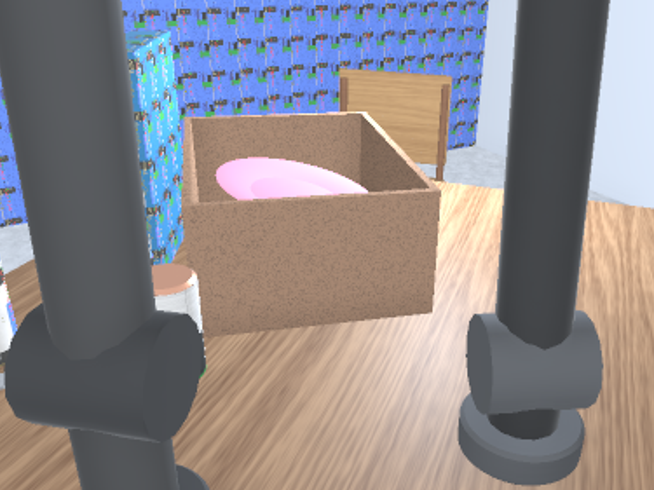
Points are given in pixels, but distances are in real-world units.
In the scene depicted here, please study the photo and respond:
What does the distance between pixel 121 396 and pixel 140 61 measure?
545mm

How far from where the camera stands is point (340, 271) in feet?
2.665

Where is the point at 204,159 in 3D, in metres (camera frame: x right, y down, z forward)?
(-0.199, -0.140, 1.126)

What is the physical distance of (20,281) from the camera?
955 millimetres

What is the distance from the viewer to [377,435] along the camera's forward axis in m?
0.650

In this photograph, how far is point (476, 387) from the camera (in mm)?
597

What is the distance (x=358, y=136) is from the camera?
115.5 centimetres

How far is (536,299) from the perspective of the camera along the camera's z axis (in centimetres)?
53.9

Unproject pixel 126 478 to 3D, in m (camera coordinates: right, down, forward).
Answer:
(-0.138, 0.163, 0.473)

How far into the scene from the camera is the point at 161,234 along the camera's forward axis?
94.7 cm

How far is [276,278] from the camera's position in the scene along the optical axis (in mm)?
801

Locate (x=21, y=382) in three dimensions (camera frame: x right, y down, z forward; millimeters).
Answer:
(-192, 88, 440)

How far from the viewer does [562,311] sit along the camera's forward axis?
1.781 feet
